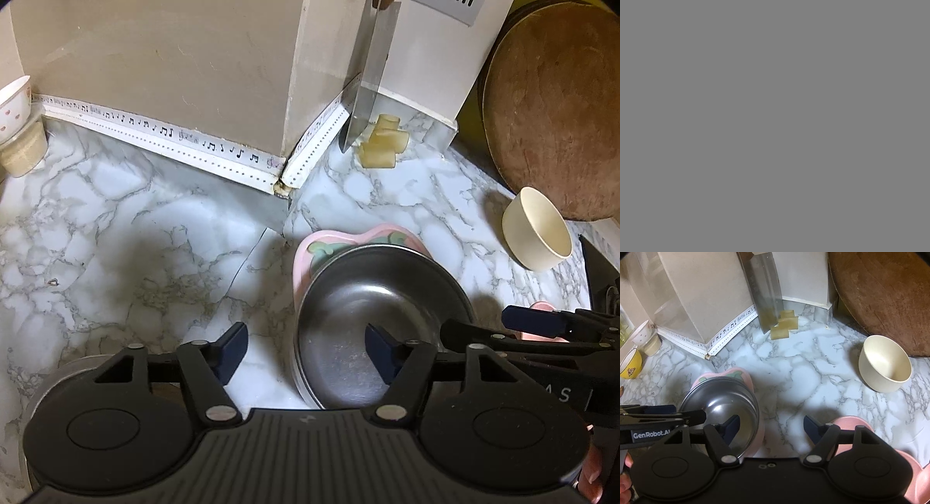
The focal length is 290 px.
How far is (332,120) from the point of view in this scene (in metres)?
0.275

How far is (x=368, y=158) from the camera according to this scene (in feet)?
1.079

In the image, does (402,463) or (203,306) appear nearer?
(402,463)

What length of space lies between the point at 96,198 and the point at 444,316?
0.350m

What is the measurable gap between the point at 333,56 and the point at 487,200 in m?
0.296

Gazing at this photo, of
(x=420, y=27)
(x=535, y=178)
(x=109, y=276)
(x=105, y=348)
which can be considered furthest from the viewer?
(x=535, y=178)

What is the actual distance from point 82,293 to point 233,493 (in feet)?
0.827

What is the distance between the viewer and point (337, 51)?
0.649 ft

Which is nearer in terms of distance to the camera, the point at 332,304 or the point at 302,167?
the point at 332,304

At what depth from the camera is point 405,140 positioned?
340mm

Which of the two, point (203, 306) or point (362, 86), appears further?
point (362, 86)

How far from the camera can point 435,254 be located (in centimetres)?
28.5

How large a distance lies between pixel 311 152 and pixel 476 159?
32.8 cm

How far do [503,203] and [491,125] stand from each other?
0.395ft

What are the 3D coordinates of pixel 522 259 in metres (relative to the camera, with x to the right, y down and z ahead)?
(0.272, 0.002, 0.294)

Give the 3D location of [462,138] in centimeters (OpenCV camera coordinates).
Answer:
(27.1, -21.0, 42.4)

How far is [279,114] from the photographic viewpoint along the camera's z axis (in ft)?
0.585

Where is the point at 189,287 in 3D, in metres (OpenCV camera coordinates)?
(-0.097, 0.024, 0.227)

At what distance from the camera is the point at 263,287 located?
0.780ft

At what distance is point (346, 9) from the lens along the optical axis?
6.36 inches

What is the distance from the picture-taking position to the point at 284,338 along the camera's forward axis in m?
0.219

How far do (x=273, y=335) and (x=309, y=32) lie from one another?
0.697 ft

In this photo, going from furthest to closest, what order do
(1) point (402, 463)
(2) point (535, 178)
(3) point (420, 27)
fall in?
(2) point (535, 178), (3) point (420, 27), (1) point (402, 463)
